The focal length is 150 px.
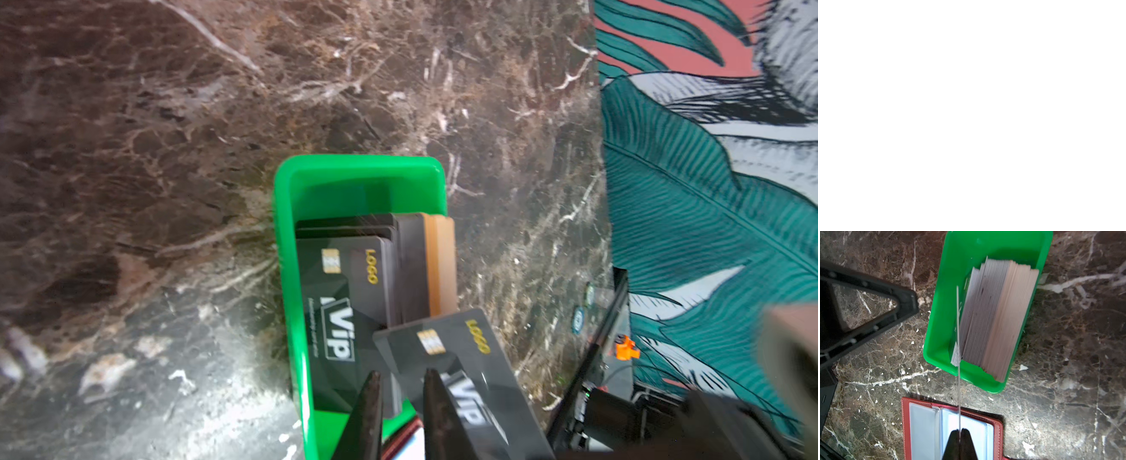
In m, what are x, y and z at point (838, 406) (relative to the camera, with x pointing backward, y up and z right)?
(-0.337, -0.141, -0.333)

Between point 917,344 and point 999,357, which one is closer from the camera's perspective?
point 999,357

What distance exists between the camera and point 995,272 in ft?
0.421

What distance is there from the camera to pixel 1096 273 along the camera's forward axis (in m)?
0.142

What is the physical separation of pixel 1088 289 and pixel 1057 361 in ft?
0.210

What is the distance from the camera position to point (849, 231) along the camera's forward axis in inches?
11.43

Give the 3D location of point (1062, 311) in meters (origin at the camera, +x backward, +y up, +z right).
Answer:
(-0.152, 0.029, 0.082)

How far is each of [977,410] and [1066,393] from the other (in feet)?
0.318

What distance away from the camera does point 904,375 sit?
239mm

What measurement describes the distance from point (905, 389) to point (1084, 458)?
0.771 ft

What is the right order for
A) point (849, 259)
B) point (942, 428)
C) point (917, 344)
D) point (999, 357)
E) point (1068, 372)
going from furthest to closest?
point (849, 259) > point (917, 344) > point (942, 428) > point (1068, 372) > point (999, 357)

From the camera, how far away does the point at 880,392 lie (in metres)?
0.266

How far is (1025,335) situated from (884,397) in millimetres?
259

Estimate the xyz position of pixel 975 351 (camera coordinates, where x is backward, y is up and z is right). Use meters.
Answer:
(-0.138, -0.006, 0.001)

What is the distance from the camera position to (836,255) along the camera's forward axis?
0.312m

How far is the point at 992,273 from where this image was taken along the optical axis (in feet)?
0.425

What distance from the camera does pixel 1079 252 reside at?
14.6cm

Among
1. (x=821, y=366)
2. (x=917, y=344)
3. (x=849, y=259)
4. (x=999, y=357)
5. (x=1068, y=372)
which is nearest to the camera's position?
(x=821, y=366)

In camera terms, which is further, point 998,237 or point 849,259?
point 849,259

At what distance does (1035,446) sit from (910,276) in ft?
0.857

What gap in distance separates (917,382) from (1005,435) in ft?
0.461

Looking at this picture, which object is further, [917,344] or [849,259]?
[849,259]

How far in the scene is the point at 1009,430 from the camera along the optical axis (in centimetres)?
17.4
